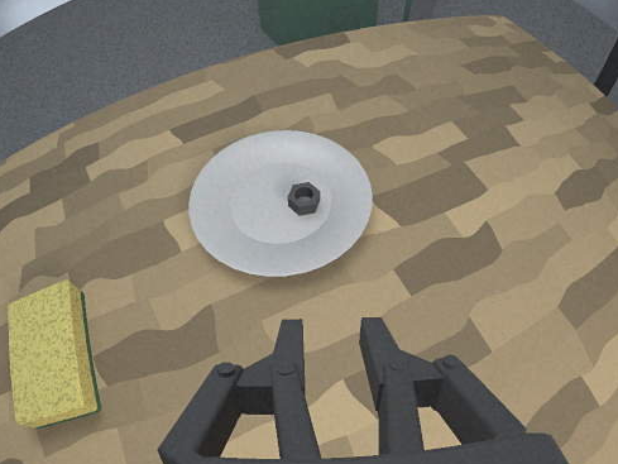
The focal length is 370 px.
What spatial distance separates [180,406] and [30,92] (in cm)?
277.4

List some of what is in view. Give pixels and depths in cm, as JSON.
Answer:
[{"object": "sponge", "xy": [51, 357], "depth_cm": 23.3}, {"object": "nut", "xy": [306, 192], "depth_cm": 33.9}, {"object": "plate", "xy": [259, 209], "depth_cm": 33.7}]

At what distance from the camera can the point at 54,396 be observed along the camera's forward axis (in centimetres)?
21.7

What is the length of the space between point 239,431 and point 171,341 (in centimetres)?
9.0

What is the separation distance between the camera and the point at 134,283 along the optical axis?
0.989 feet

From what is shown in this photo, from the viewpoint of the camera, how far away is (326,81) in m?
0.451

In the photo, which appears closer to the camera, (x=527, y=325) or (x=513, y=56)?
(x=527, y=325)

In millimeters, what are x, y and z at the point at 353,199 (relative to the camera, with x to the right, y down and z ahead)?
(39, -29, 332)

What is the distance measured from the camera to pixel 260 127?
404mm

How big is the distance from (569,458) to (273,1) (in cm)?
216.3

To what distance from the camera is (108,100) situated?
5.955 feet

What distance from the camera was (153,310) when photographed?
28.8 centimetres

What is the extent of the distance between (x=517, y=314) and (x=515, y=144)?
0.715 ft

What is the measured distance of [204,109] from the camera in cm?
42.6

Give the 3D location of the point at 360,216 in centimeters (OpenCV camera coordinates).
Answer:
(4.4, -1.3, 31.9)

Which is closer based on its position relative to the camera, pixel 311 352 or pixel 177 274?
pixel 311 352

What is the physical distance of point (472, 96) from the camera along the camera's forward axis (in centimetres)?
44.1

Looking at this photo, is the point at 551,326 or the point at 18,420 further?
the point at 551,326
